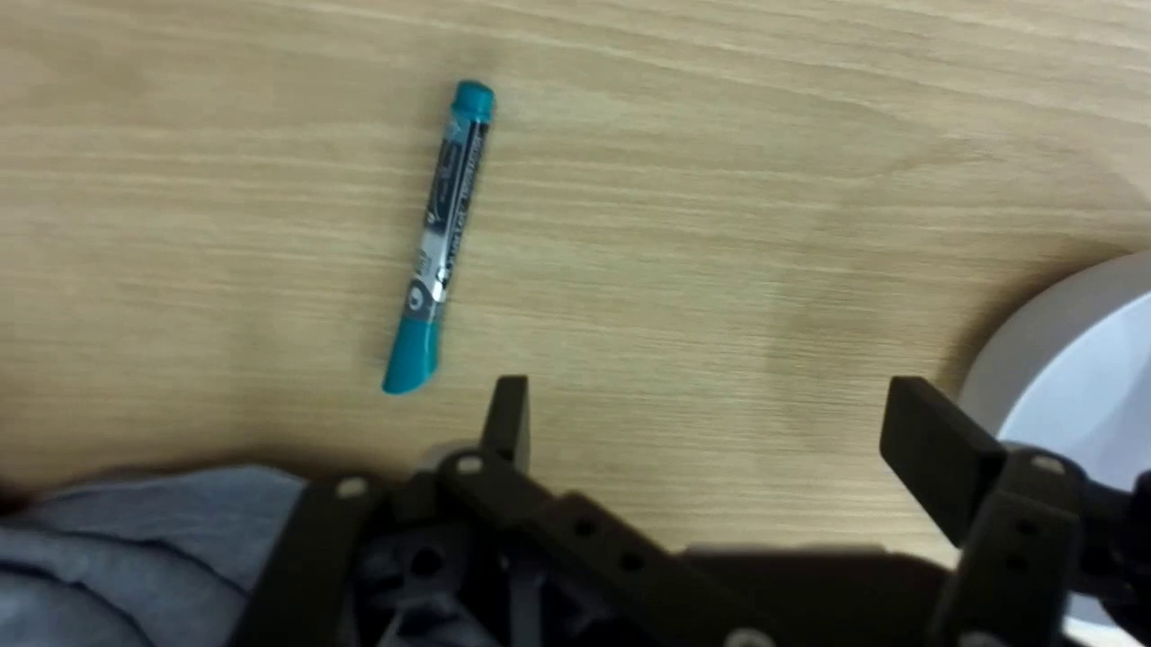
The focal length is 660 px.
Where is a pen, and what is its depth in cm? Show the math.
Position in the image: (441, 233)
Opposite edges: (405, 393), (481, 84)
Span in the image = √((481 − 405)² + (393 − 84)²) = 318 px
True span ≈ 13.1 cm
Depth = focal length × true span ÷ span in the image = 660 × 13.1 ÷ 318 = 27.2 cm
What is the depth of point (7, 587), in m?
0.284
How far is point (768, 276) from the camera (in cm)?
28.9
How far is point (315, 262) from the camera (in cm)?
27.8
